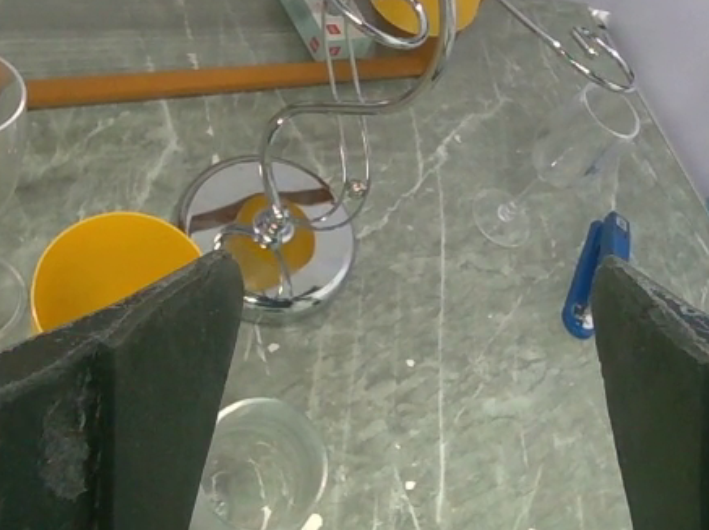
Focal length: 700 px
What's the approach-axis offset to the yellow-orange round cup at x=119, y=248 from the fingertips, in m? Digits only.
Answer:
0.117
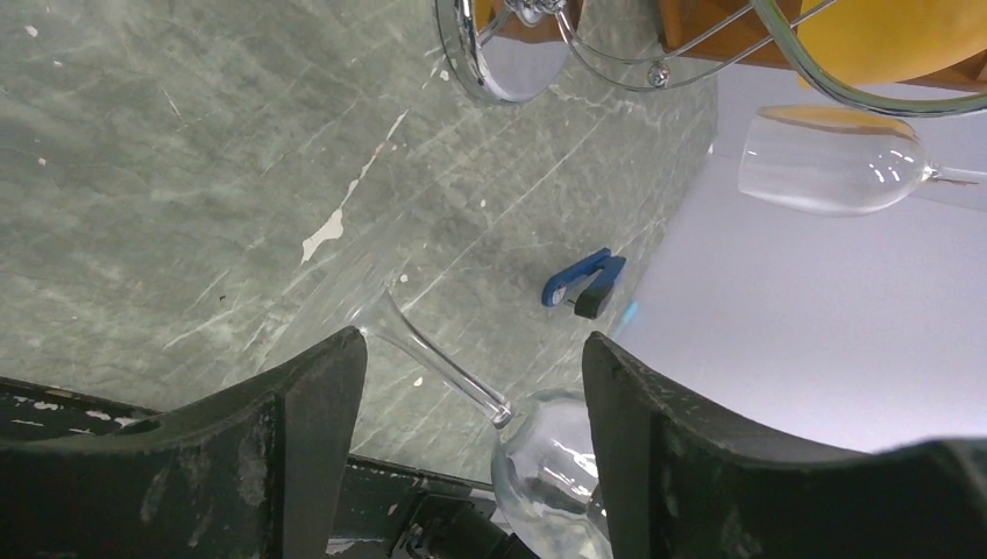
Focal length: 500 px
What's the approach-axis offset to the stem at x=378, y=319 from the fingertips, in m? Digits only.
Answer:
0.125
